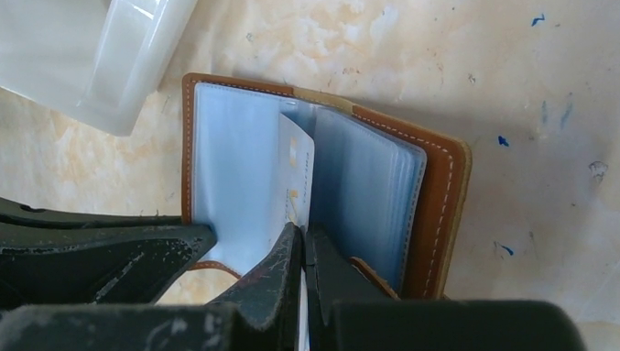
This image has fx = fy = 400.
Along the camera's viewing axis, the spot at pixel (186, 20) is 19.6 centimetres out.
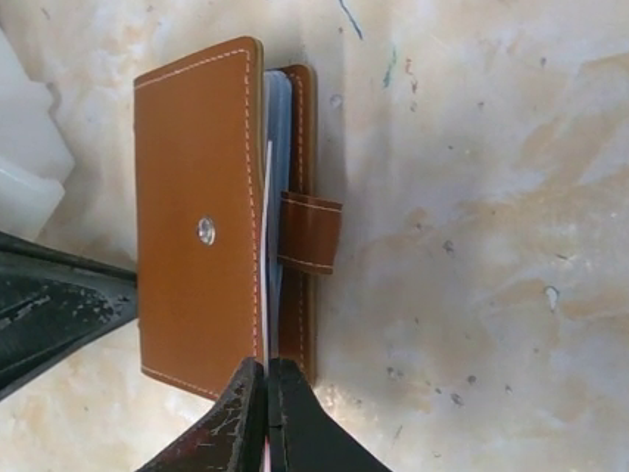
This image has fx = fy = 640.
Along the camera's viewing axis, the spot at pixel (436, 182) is 18.1 centimetres out.
